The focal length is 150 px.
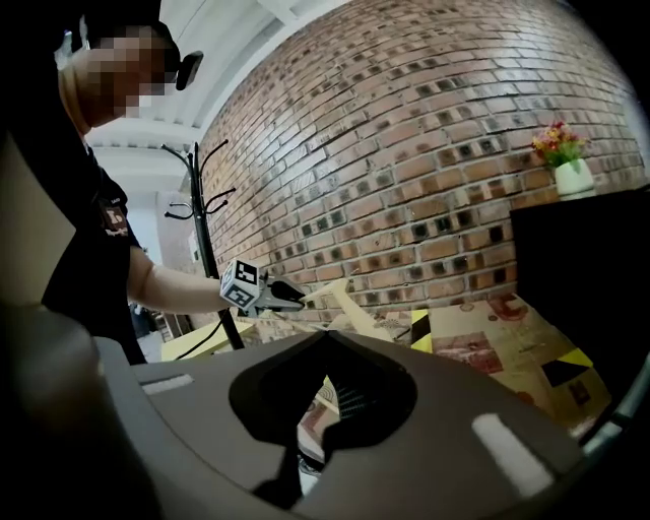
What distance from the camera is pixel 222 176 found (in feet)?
2.830

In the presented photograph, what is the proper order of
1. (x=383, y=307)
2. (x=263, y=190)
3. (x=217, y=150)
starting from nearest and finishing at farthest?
(x=383, y=307)
(x=263, y=190)
(x=217, y=150)

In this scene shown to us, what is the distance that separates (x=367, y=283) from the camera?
1.682 ft

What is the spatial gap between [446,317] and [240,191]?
1.085 metres

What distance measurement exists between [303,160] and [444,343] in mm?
732

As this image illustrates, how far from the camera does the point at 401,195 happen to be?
0.410 metres

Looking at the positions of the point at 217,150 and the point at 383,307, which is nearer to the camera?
the point at 383,307

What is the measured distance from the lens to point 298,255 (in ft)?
2.104

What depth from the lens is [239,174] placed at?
764 mm

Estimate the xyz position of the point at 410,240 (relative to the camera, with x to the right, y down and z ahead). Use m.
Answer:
(0.246, -0.046, 0.421)

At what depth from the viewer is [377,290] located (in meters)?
0.498

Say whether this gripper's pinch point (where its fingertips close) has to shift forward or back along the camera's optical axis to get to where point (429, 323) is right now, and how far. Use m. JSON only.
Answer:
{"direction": "forward", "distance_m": 0.246}

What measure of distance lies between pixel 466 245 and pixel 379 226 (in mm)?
263

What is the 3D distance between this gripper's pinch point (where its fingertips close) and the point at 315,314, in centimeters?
58.5

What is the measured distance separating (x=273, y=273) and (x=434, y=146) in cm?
81.3

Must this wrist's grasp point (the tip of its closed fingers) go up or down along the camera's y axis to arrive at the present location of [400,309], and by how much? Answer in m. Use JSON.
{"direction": "down", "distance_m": 0.125}

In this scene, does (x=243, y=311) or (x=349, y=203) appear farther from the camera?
(x=349, y=203)

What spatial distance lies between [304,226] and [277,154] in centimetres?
36.8

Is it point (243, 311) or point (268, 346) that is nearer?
point (268, 346)

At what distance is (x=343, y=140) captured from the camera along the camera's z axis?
456mm

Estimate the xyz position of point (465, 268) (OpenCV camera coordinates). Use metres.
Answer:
(0.395, 0.037, 0.352)

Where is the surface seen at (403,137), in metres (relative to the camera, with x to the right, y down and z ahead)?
(0.229, -0.357, 0.367)

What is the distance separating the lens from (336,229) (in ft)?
1.749

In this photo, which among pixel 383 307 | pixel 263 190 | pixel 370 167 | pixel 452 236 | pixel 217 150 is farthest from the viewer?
pixel 217 150

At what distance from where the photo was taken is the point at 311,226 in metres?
0.583

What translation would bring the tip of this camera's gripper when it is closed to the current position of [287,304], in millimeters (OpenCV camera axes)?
(-89, 63, 245)

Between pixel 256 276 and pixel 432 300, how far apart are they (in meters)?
0.498
